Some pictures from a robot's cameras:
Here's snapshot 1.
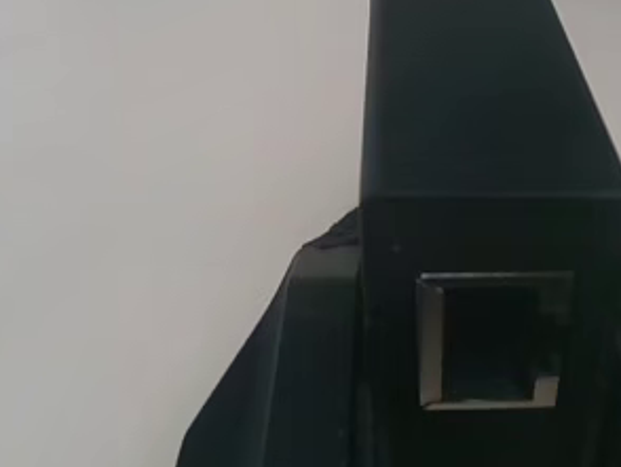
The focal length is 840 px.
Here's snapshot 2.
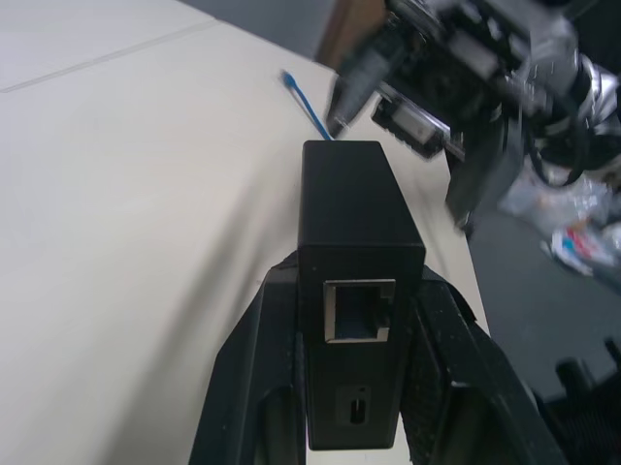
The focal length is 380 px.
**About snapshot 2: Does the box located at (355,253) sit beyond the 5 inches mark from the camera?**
no

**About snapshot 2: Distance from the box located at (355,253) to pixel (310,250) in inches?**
0.3

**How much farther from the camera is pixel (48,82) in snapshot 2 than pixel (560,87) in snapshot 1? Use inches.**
8.7

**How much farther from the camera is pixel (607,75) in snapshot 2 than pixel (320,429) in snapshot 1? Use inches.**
8.5

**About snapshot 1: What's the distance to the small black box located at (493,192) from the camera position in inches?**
2.4

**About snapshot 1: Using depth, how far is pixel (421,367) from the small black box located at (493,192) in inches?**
0.6

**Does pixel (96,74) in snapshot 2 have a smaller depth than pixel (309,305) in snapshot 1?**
no

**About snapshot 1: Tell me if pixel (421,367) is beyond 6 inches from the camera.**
no

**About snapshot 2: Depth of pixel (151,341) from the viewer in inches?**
6.9

